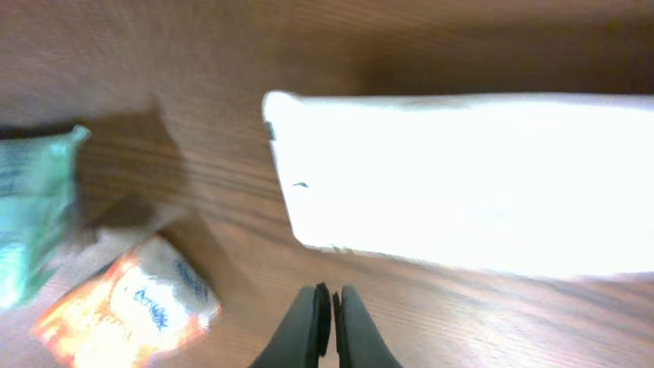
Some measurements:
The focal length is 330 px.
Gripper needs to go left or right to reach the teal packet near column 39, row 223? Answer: left
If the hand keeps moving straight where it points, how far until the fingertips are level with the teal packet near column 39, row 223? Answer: 0.037 m
